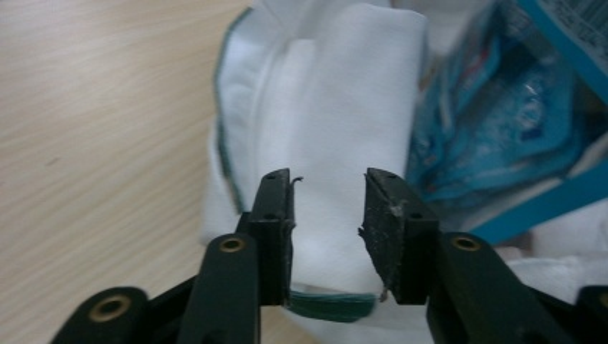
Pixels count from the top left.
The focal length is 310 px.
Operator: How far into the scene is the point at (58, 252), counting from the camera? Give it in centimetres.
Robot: About 18.8 centimetres from the camera.
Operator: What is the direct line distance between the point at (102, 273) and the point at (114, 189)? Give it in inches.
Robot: roughly 2.2 inches
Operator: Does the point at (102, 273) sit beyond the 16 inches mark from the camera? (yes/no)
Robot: no
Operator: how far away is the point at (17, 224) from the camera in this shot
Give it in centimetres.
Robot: The depth is 19.3 centimetres.
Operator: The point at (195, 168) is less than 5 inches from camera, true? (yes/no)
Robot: no
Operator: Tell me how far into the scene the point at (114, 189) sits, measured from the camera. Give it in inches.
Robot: Estimated at 8.3 inches.
